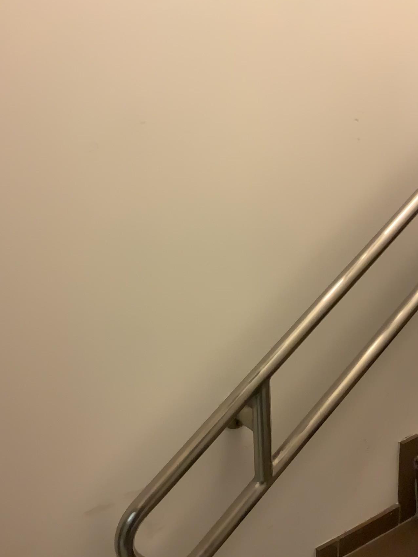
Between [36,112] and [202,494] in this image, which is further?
[202,494]

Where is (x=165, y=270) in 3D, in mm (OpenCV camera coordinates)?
(-74, -13, 888)

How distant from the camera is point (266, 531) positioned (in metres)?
1.13

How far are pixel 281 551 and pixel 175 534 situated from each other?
301mm

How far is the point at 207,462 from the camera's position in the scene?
1.02 meters

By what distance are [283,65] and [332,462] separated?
2.79 ft

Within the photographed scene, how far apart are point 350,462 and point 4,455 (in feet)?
2.58

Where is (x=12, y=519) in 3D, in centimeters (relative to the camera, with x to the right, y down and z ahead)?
(-31, 38, 83)

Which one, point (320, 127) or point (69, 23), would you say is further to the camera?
point (320, 127)

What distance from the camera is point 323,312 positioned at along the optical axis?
1.09 metres

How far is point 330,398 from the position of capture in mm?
1024

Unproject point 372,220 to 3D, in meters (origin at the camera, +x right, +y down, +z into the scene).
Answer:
(0.35, -0.12, 1.12)

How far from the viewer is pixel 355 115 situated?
104cm

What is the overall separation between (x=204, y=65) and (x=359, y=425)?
859mm

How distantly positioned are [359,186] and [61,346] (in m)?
0.67

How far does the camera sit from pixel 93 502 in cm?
90

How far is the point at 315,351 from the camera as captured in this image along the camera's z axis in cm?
110

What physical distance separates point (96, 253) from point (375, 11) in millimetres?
704

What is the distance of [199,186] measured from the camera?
35.1 inches

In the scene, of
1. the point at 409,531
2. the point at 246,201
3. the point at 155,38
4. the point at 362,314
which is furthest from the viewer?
the point at 409,531

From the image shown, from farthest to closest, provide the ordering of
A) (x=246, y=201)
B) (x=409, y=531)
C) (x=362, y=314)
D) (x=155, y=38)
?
(x=409, y=531)
(x=362, y=314)
(x=246, y=201)
(x=155, y=38)

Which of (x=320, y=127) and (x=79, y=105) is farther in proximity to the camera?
(x=320, y=127)

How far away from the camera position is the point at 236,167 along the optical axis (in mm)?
921
